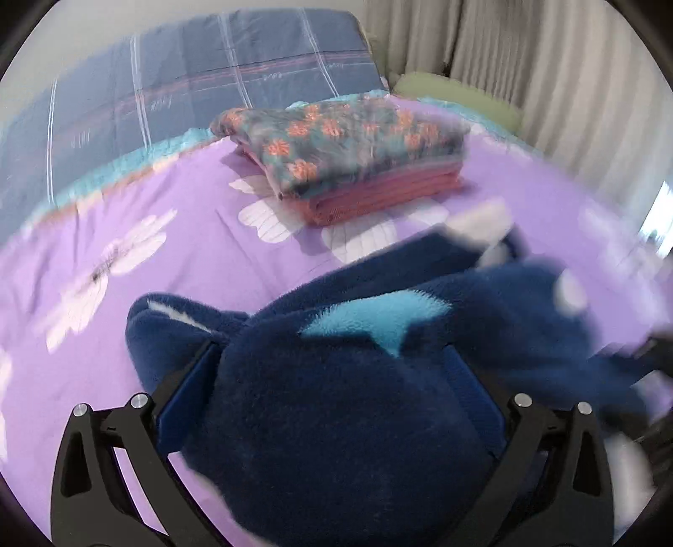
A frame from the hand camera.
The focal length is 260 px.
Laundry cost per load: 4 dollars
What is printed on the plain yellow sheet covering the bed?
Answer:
The sheet is purple, not plain yellow, and it has large white flowers on it.
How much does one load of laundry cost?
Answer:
4 dollars
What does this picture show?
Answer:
A gripper is at a bundle of dark blue fuzzy fabric on a bed with a purple flowered sheet, with folded fabric, a blue plaid headboard or cushion and a curtain behind.
What distance is the purple flowered bedsheet at <168, 261> from the camera at (inches)?
Answer:
7.2 inches.
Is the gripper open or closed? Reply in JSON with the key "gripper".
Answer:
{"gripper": "open"}
